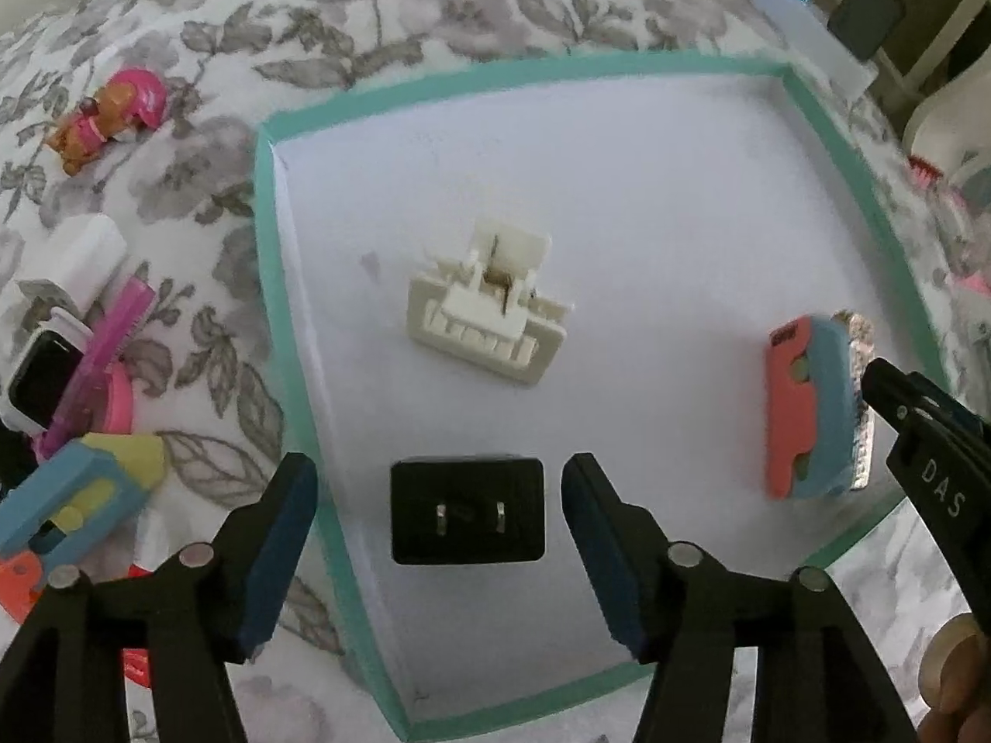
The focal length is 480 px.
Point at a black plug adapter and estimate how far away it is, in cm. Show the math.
Position in the image: (468, 509)
Edge pixels: (390, 513), (544, 510)
Apparent size = sqrt((544 - 390)^2 + (513 - 510)^2) = 154 px
Actual size ≈ 3.7 cm
Depth = focal length * actual size / apparent size = 480 * 3.7 / 154 = 11.5 cm
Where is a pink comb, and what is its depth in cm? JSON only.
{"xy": [101, 350], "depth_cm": 14.9}
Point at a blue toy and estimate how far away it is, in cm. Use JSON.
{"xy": [66, 497], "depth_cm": 12.7}
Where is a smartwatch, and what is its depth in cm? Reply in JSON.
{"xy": [46, 377], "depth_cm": 14.4}
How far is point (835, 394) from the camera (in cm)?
12.4
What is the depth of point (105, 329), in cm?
15.1
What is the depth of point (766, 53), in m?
0.227
